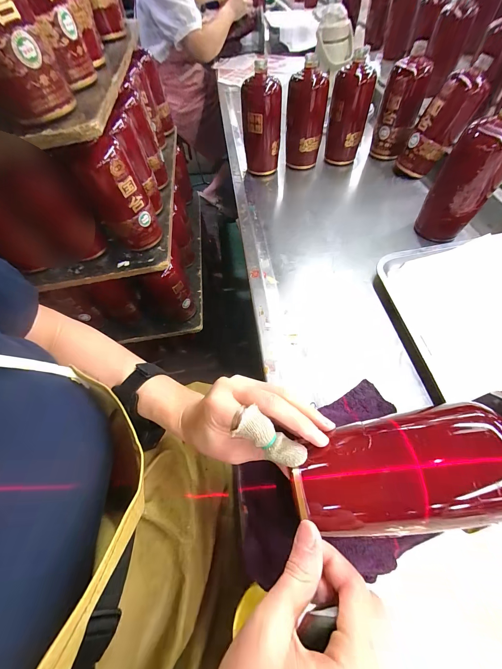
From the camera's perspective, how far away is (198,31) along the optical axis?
1016 mm

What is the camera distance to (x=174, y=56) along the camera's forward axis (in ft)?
3.620

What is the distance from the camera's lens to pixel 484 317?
45.4 cm

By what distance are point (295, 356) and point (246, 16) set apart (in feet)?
5.367

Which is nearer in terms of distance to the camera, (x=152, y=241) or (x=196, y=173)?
(x=152, y=241)

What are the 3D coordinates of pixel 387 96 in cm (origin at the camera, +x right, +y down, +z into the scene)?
(31.1, -54.2, 60.1)

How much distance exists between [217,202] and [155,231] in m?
1.254

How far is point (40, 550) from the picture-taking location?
0.453ft

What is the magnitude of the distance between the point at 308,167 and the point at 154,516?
29.53 inches

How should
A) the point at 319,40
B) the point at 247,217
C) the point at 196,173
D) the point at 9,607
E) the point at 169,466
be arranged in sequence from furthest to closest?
the point at 196,173
the point at 319,40
the point at 247,217
the point at 169,466
the point at 9,607

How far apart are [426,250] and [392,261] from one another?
59mm

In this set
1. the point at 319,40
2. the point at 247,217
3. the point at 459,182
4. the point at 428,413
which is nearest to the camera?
the point at 428,413

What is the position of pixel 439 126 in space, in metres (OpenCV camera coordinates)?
(0.387, -0.429, 0.544)

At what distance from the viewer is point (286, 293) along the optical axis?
438mm

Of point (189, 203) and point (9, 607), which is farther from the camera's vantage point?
point (189, 203)

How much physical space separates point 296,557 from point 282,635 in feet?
0.121

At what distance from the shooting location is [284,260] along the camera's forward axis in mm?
477

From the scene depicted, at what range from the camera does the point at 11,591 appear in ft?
0.407

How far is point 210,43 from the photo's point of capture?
1.050 metres

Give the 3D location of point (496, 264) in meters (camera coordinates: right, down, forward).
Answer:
(0.415, -0.118, 0.447)

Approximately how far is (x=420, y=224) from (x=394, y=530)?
49.2 cm

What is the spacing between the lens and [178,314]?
63.5cm

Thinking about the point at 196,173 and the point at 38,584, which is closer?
the point at 38,584
